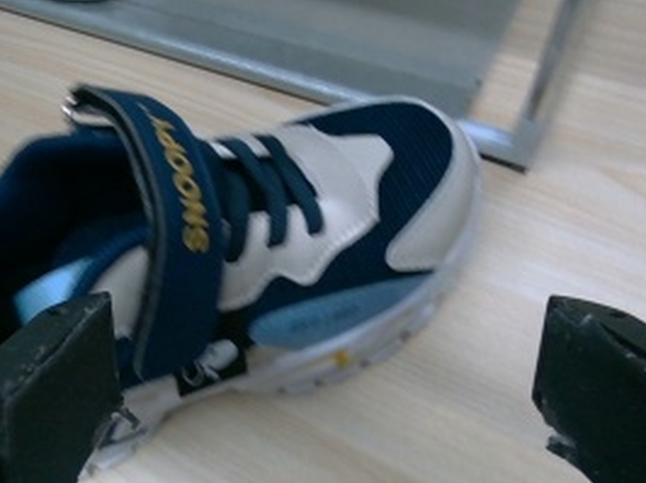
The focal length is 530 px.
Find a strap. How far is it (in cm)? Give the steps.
Location: (173, 331)
Edges: (133, 94), (192, 357)
Size in pixels = sqrt((192 - 133)^2 + (357 - 94)^2) = 270 px
Real size ≈ 7.4 cm
Depth = focal length * real size / size in pixels = 530 * 7.4 / 270 = 14.5 cm
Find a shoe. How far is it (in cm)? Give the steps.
Location: (270, 246)
Edges: (81, 87), (196, 399)
Size in pixels = sqrt((196 - 81)^2 + (399 - 87)^2) = 333 px
Real size ≈ 9.5 cm
Depth = focal length * real size / size in pixels = 530 * 9.5 / 333 = 15.1 cm
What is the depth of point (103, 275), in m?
0.127
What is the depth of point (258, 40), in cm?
27.4
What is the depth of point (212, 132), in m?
0.259
